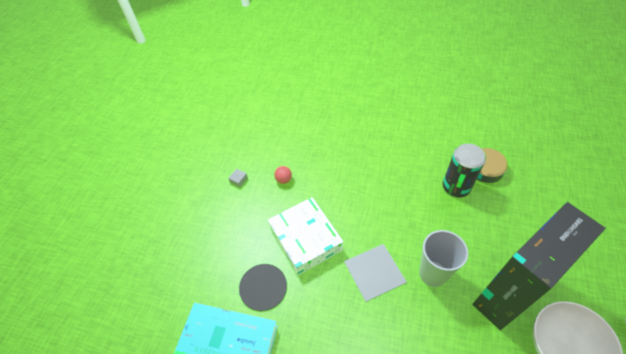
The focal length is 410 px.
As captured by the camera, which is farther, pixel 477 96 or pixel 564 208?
pixel 477 96

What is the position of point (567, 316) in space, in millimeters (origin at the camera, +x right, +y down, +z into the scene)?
(468, 257, 745)

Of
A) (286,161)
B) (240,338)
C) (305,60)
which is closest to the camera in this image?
(240,338)

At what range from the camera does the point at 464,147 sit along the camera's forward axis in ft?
2.825

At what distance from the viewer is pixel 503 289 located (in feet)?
2.214

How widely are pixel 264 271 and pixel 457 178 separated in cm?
45.7

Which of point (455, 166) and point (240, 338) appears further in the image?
point (455, 166)

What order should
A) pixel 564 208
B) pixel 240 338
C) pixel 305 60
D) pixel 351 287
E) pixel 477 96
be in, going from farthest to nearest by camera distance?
pixel 305 60
pixel 477 96
pixel 351 287
pixel 240 338
pixel 564 208

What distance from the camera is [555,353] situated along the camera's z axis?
28.62 inches

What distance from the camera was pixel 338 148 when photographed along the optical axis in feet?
3.385

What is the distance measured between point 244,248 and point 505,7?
117.2 centimetres

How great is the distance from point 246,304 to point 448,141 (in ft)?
2.063

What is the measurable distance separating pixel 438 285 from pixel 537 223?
0.277m

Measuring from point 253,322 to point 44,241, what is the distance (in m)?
0.532

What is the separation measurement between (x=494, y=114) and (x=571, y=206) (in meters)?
0.480

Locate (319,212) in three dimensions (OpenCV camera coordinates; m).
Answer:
(0.014, 0.076, 0.876)

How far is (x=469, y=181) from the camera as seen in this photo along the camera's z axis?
34.41 inches

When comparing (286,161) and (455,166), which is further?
(286,161)

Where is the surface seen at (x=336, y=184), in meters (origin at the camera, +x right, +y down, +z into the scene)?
(0.057, 0.019, 0.967)

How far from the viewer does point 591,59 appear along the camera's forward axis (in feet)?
3.892

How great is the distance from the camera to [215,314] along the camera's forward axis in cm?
77.0

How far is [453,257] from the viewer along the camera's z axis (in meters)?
0.784

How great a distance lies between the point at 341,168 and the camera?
0.995m
